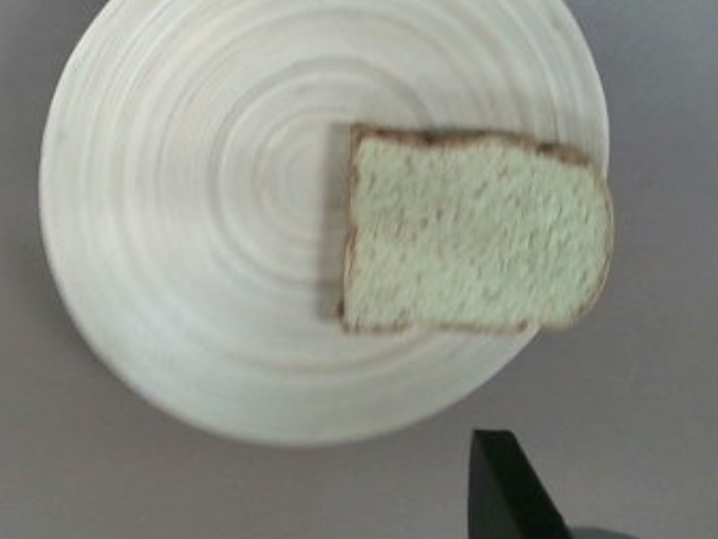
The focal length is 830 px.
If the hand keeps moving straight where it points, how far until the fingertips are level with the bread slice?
28.8 centimeters
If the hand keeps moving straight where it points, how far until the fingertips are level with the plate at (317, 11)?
27.1 centimeters
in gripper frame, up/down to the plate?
Up: 11.7 centimeters
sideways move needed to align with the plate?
Right: 3.0 centimeters
